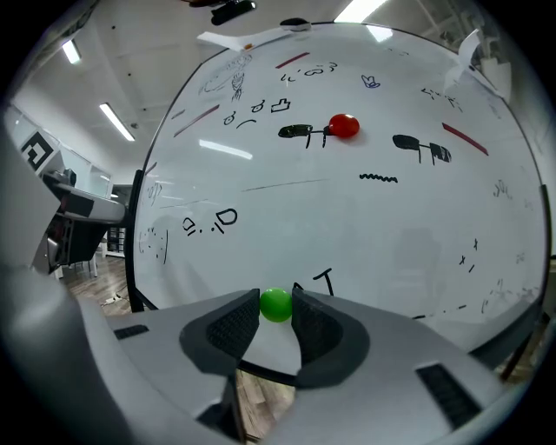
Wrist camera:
Question: Find the distance between the surface at column 323, row 263 and the camera. Give it in cm. Return JSON.
Answer: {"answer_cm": 10.2}

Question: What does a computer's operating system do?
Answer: It manages the computer's hardware and lets other programs run on it.

Question: Which one is less deep in the scene, the surface at column 240, row 281 or the surface at column 183, row 232? Return JSON.
Answer: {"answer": "surface at column 240, row 281"}

Question: From where the camera stands, is the green magnet at column 276, row 305 or the surface at column 166, row 268 closer? Return JSON.
Answer: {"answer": "green magnet at column 276, row 305"}

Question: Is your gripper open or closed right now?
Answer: Nearly closed, around a small ball

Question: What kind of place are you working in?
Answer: An indoor room with bright ceiling lights

Question: Checking: how far is the green magnet at column 276, row 305 from the surface at column 240, row 281? Give it in cm. Return JSON.
Answer: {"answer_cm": 4.5}

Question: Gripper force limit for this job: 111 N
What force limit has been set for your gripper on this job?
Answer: 111 N

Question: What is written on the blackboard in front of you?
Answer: It's a whiteboard, with black doodles and marks

